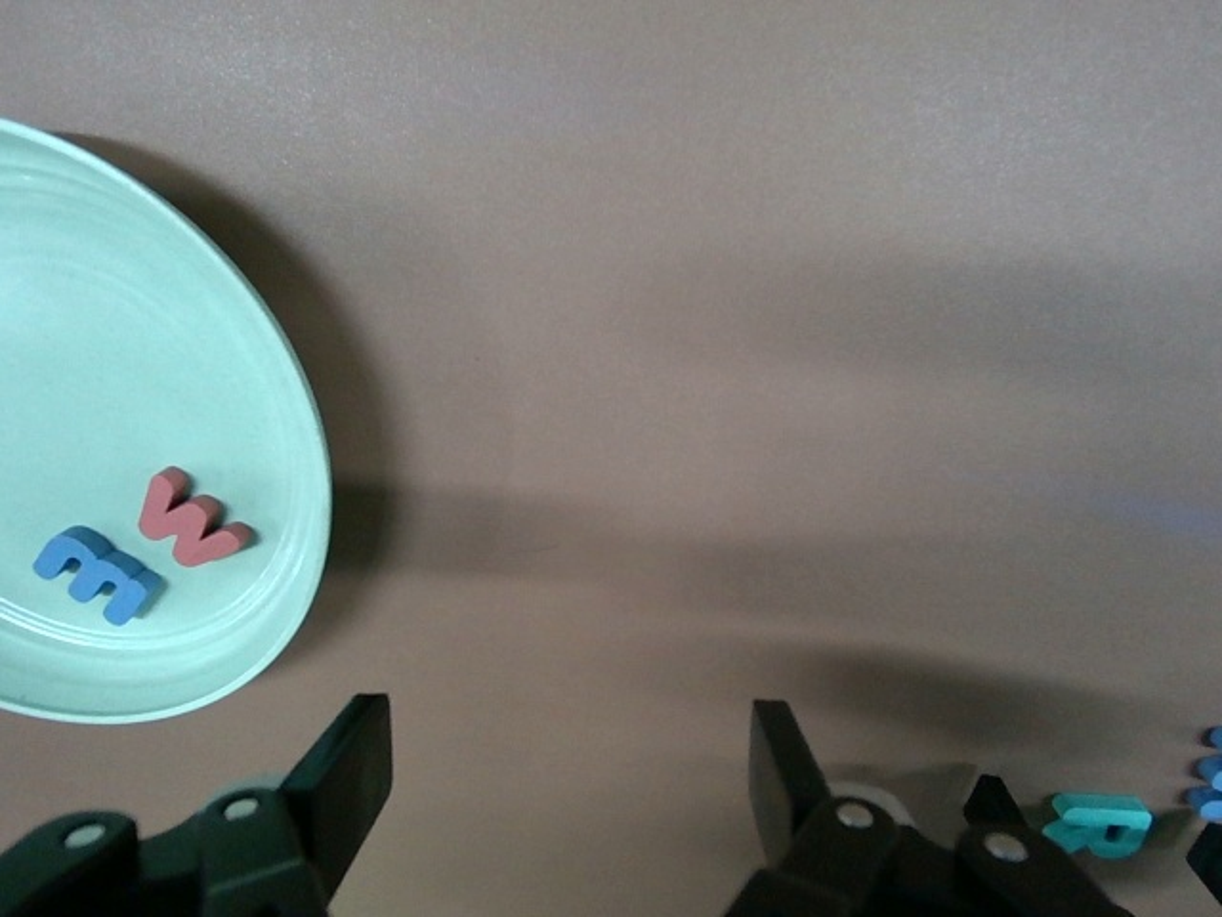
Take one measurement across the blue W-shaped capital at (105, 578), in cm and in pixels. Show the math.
Actual size ~ 3.8 cm
Opposite edges: (48, 540), (145, 605)
Apparent size = sqrt((145 - 48)**2 + (605 - 540)**2) = 117 px
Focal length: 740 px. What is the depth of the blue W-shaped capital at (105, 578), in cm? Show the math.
Depth = focal length * actual size / apparent size = 740 * 3.8 / 117 = 24.0 cm
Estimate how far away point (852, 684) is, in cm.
27.8
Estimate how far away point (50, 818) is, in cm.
31.9
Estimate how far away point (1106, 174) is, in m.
0.213
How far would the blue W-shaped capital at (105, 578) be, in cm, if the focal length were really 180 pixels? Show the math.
Depth = focal length * actual size / apparent size = 180 * 3.8 / 117 = 5.8 cm
